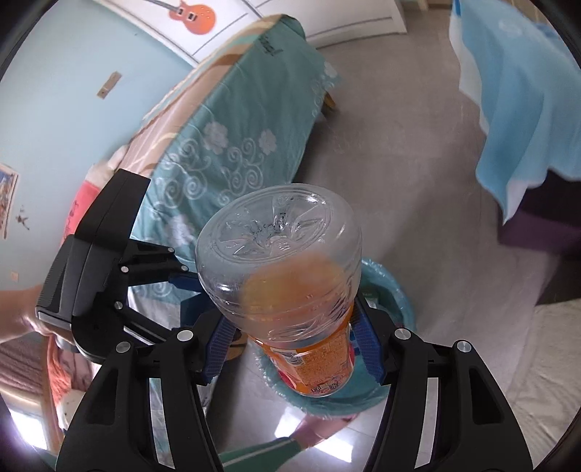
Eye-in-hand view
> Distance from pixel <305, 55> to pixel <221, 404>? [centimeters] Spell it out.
one hundred twenty-six centimetres
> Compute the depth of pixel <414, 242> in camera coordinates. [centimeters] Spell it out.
forty-six centimetres
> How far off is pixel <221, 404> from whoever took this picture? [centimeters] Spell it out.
sixty-four centimetres
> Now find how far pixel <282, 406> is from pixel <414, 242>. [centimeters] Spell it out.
fifty-seven centimetres
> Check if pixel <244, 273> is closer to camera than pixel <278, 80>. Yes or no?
yes
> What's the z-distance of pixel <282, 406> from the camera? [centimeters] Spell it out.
fifty-two centimetres
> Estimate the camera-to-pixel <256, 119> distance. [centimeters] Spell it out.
forty-nine centimetres
